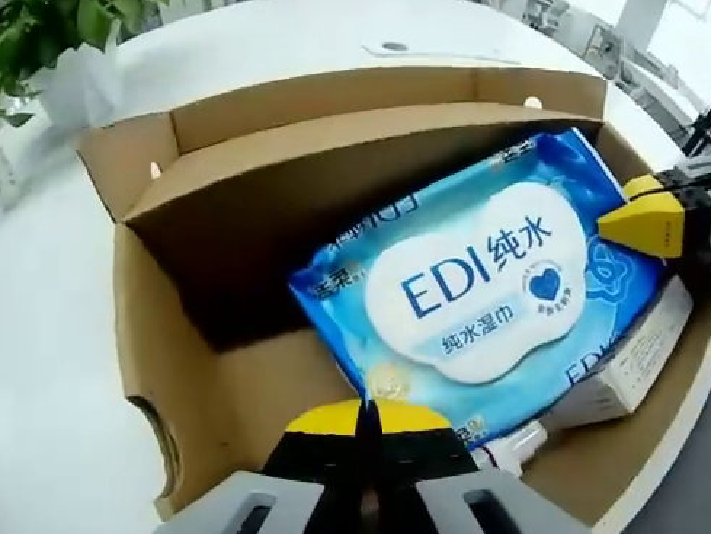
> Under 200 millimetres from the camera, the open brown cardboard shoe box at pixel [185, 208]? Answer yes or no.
yes
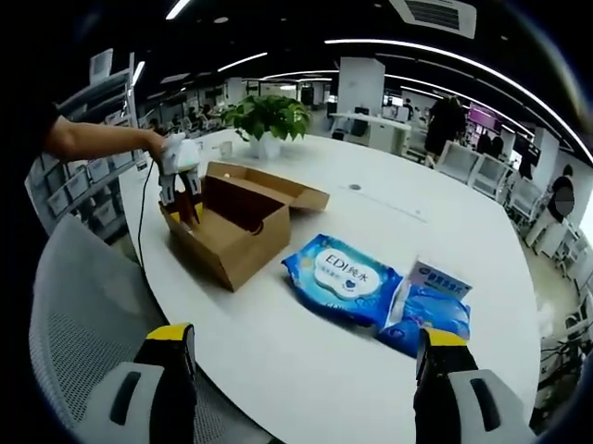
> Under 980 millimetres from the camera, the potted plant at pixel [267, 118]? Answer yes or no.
yes
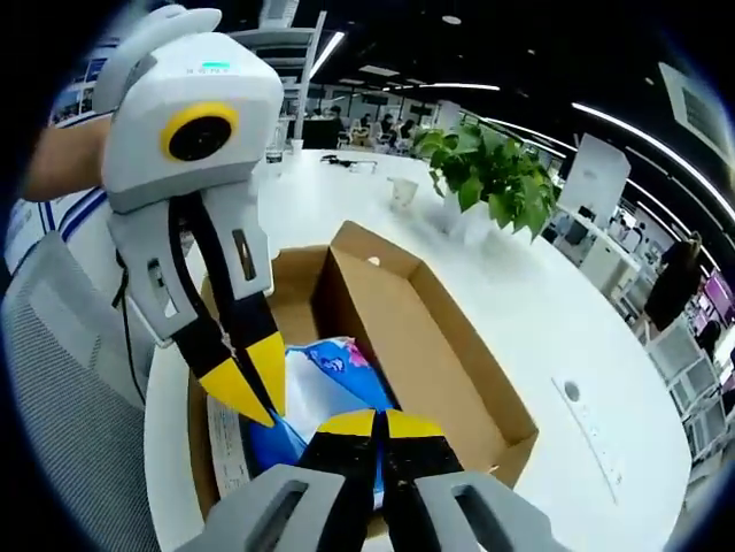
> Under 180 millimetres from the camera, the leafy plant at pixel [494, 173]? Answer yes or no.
no
